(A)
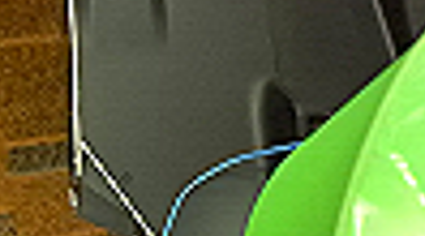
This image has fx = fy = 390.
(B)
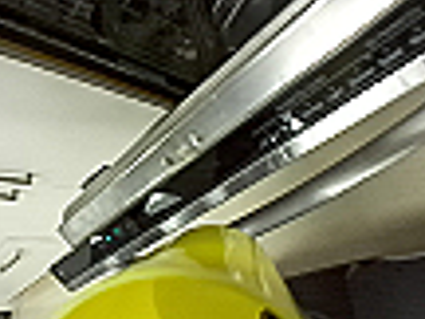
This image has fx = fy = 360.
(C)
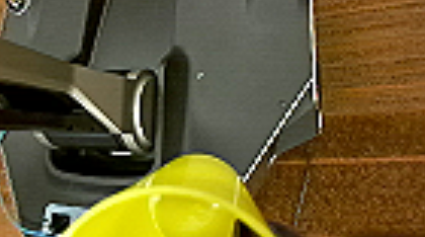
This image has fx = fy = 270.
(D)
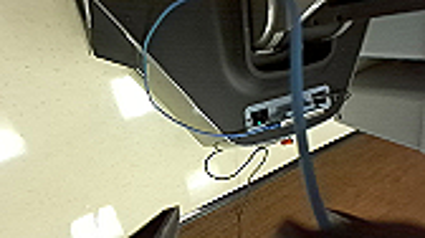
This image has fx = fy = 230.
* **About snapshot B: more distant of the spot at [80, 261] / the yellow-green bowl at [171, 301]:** the spot at [80, 261]
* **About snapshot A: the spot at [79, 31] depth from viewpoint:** 419 mm
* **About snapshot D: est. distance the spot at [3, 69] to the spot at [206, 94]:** 508 mm
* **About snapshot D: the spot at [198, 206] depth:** 849 mm
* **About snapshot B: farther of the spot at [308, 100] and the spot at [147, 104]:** the spot at [147, 104]
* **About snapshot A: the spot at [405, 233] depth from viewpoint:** 178 mm
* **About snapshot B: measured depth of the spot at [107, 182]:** 419 mm
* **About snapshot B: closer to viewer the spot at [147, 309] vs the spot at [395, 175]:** the spot at [147, 309]
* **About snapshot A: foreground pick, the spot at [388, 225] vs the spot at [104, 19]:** the spot at [388, 225]
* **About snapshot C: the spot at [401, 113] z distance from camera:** 613 mm
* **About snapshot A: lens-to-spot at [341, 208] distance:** 103 mm
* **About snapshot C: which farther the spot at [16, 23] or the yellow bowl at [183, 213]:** the spot at [16, 23]
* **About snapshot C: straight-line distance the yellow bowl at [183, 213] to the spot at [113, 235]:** 35 mm
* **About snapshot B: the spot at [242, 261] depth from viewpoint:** 120 mm
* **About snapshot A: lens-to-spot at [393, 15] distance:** 550 mm
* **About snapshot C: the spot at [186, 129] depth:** 424 mm
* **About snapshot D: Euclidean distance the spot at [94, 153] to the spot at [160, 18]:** 491 mm
